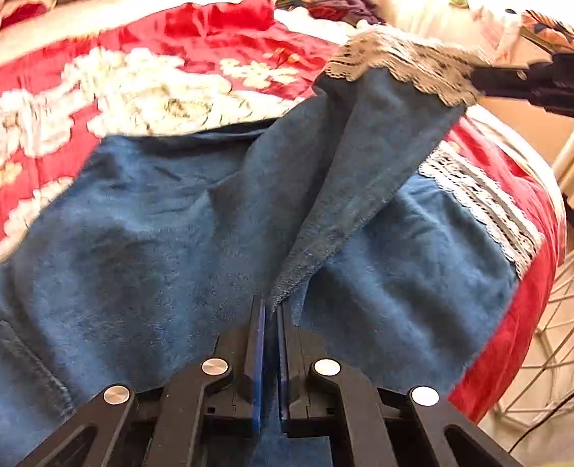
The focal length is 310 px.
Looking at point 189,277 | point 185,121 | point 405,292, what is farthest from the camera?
point 185,121

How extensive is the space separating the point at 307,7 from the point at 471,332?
1739 millimetres

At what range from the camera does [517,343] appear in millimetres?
187

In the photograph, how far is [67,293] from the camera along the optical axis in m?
0.111

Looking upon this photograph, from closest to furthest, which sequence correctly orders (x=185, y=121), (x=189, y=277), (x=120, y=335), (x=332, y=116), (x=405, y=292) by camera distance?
(x=120, y=335)
(x=189, y=277)
(x=405, y=292)
(x=332, y=116)
(x=185, y=121)

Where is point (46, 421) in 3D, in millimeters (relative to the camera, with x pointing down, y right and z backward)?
(81, -100, -85)

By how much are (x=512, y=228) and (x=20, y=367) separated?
1.115 ft

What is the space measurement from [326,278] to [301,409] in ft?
0.318

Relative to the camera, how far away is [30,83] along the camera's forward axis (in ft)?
0.825

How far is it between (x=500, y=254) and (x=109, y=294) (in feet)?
0.830

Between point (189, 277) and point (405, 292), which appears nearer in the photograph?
point (189, 277)

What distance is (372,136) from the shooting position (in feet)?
0.573

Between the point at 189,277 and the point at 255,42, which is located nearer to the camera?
the point at 189,277

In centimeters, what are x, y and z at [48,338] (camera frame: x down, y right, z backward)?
(4.5, -10.1, -9.9)

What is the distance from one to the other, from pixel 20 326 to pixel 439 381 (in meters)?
0.213

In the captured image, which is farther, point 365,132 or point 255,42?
point 255,42

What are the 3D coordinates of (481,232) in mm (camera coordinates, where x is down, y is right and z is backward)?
(-1, 148, -206)

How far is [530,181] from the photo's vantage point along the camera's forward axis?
297mm

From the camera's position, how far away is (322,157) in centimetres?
20.1

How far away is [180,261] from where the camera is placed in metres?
0.142

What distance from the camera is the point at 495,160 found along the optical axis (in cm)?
27.7

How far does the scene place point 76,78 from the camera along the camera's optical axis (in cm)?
27.5

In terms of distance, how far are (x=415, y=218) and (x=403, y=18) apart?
1677 mm
